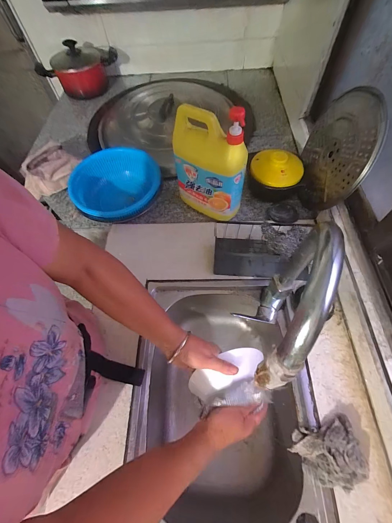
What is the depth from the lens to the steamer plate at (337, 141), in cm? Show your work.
Edges: (373, 87), (312, 210)
True size parallel to the image plane ~ 34.7 cm
Size in the image = sqrt((373 - 312)**2 + (210 - 87)**2) = 137 px
Focal length ~ 240 px
Depth = focal length * true size / size in the image = 240 * 34.7 / 137 = 60.8 cm
